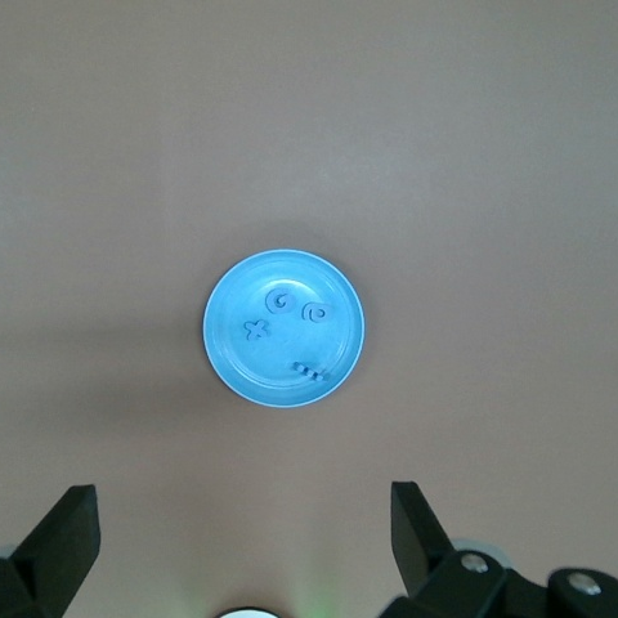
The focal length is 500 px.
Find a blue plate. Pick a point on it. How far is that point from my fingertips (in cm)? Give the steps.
Where the fingertips would meet: at (244, 492), depth ≈ 16.4 cm
Blue plate: at (283, 325), depth ≈ 63.1 cm
Ahead = object depth - fingertip depth = 63.1 - 16.4 = 46.7 cm
Right of the fingertips ≈ 1.9 cm
Down from the fingertips ≈ -4.2 cm
Straight-line distance = √(ahead² + right² + down²) = √(46.7² + 1.9² + (-4.2)²) = 46.9 cm
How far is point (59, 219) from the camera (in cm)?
61.0
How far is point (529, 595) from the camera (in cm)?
10.0
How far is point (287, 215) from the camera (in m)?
0.61
